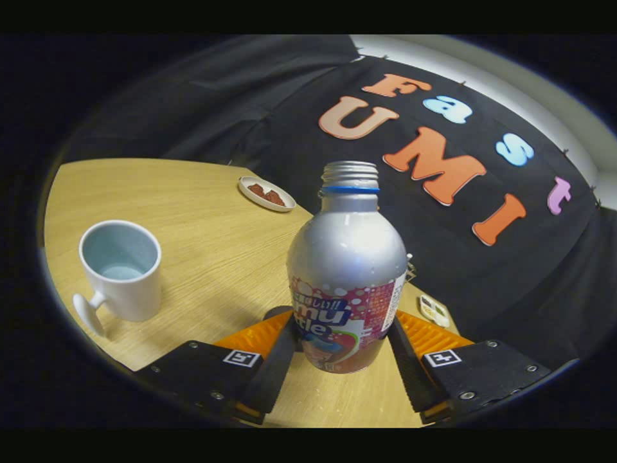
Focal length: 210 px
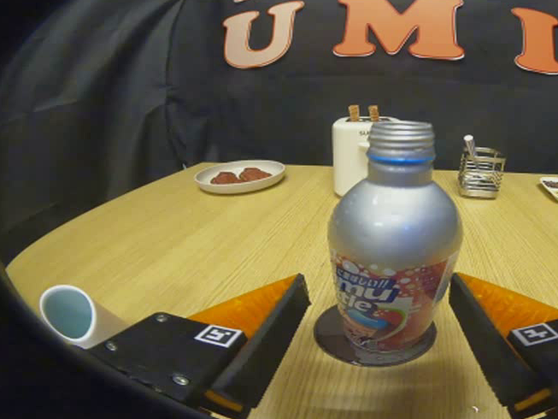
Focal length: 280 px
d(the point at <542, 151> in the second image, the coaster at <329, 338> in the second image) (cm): 83.7
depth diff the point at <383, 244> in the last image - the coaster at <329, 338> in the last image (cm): -8.8
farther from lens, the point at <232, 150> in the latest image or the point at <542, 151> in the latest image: point at <232, 150> in the latest image
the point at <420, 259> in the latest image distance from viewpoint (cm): 10.8
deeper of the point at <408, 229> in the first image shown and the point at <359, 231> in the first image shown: point at <408, 229> in the first image shown
